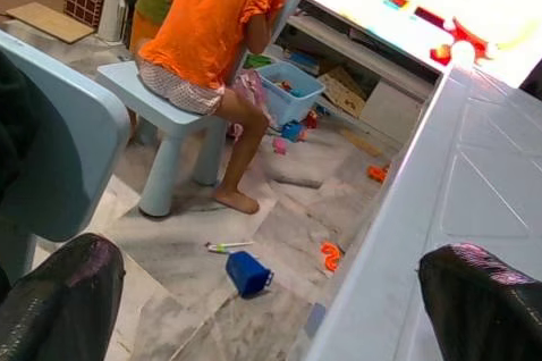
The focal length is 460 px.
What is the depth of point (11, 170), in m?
0.333
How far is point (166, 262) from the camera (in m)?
1.160
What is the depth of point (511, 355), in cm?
7.2
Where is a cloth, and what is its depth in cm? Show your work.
Position in the image: (187, 97)
Edge pixels: (141, 77), (218, 103)
Size in pixels = sqrt((218 - 141)^2 + (103 - 77)^2) = 81 px
Physical size: about 20.7 cm
Depth = focal length * physical size / size in pixels = 460 * 20.7 / 81 = 117.6 cm
